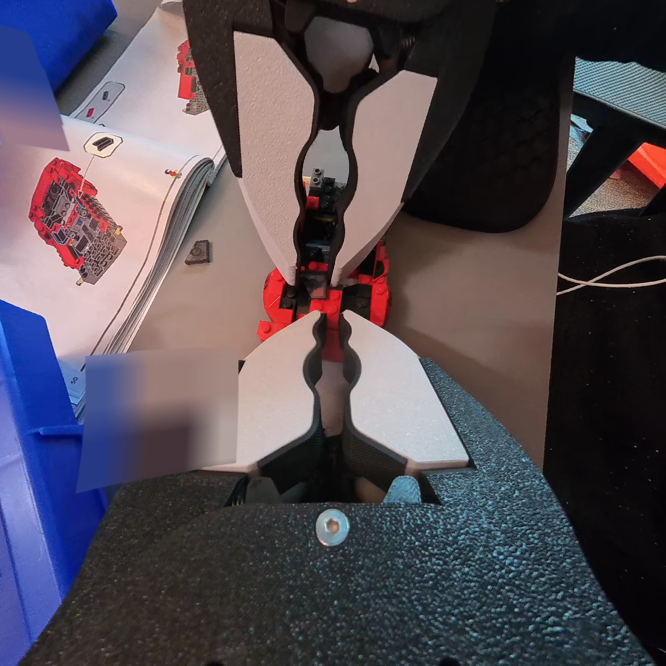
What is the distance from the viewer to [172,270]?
0.609ft

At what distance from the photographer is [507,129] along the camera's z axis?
199 mm

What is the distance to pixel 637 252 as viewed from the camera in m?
0.205

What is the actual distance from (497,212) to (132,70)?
1.027 feet

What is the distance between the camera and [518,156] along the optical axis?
0.194m

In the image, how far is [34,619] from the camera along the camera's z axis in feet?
0.300

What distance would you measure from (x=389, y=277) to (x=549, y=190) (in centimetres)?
12.5

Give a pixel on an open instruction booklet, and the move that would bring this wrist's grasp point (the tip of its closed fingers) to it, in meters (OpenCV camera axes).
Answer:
[108, 216], offset (-0.145, -0.067, 0.037)

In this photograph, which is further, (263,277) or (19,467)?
(263,277)

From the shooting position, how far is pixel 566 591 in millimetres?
45

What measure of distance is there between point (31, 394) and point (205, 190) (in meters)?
0.159

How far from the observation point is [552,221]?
0.663 feet

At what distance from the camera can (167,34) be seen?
0.246 meters

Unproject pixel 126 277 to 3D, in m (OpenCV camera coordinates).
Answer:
(-0.131, -0.035, 0.178)

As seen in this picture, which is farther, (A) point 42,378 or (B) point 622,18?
(B) point 622,18

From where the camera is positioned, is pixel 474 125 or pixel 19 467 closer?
pixel 19 467

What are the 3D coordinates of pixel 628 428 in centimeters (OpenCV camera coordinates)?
(18.2, 5.8, 17.2)

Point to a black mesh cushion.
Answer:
[486,144]

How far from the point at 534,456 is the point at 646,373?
0.305 ft
